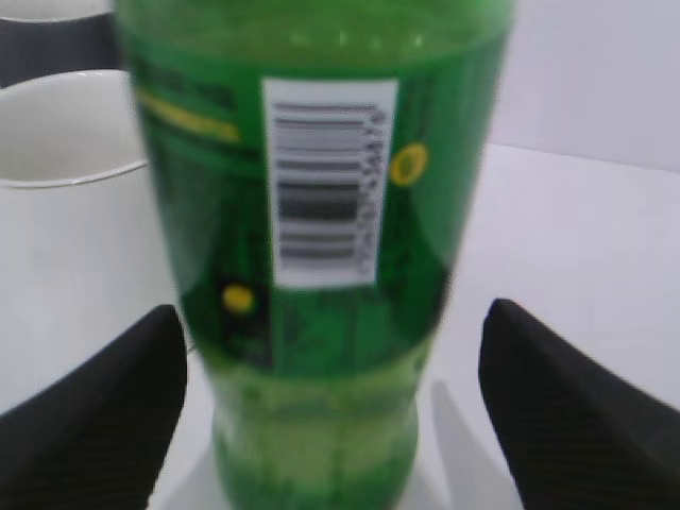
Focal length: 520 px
- camera range to the black mug located at (48, 36): 10.7 inches
- TCP vertical move in camera frame for the black mug located at (48, 36): Up
- the black mug located at (48, 36) sideways distance from gripper: Left 5.7 inches
